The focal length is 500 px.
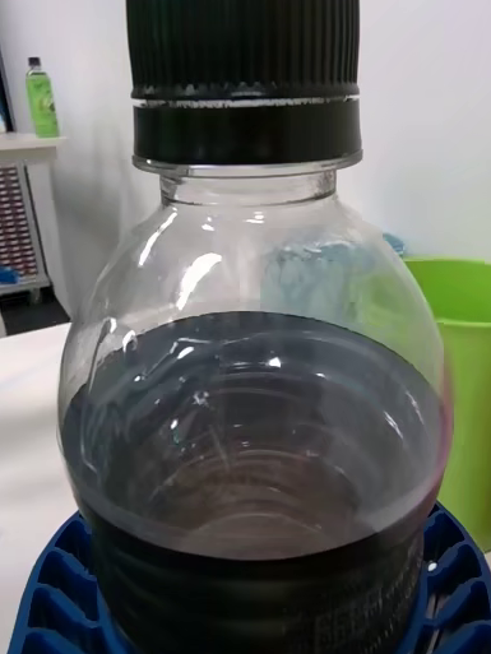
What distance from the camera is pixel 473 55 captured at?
0.451 meters

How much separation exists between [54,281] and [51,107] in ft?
5.988

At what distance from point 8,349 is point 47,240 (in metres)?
2.250

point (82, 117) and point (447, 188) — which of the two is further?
point (82, 117)

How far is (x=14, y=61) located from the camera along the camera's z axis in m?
2.307

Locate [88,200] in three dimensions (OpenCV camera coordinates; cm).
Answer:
(-58.1, -46.8, 186.3)

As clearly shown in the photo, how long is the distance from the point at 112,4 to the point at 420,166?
103.2 centimetres

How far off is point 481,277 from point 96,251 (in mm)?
1716

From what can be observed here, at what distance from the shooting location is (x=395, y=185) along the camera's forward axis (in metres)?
0.570

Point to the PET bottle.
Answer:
(254, 425)

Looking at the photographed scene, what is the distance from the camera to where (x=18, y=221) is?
3.128m

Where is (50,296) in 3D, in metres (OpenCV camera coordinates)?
(-1.254, -0.198, 3.240)

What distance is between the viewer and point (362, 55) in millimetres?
562

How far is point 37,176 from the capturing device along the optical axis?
271.0 cm

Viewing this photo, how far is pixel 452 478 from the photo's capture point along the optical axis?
0.388 metres

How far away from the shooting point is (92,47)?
140.6 centimetres

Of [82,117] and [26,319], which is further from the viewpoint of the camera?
[26,319]

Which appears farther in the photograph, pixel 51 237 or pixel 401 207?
pixel 51 237
